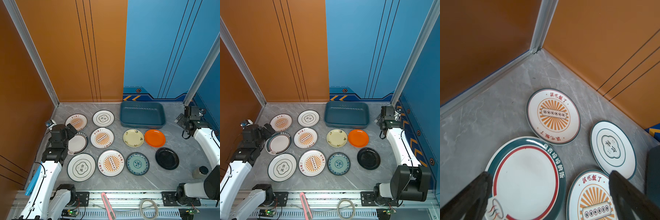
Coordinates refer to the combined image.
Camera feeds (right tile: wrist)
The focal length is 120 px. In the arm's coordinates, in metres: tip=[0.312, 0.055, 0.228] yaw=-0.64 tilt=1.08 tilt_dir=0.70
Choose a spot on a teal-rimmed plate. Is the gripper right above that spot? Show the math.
Teal-rimmed plate: pixel (526, 171)
Going straight down, the gripper lands at: (507, 188)
Offset right in the image ≈ 0.038 m
Offset up in the image ≈ 0.032 m
Image right, in the arm's axes = (cos(yaw), sin(yaw)) = (cos(-0.64), sin(-0.64)) = (0.802, -0.597)
Image up, in the arm's axes = (-sin(yaw), cos(yaw)) = (0.597, 0.802)
Move = offset right * image right + offset up * image up = 0.038 * (0.802, -0.597) + 0.032 * (0.597, 0.802) = (0.050, 0.003) m
Goal = tip + move = (0.312, 0.055) + (0.050, 0.003) = (0.362, 0.058) m
Distance to move = sqrt(0.050^2 + 0.003^2) = 0.050 m
Lined up (within 0.02 m)? 0.050 >= 0.02, so no
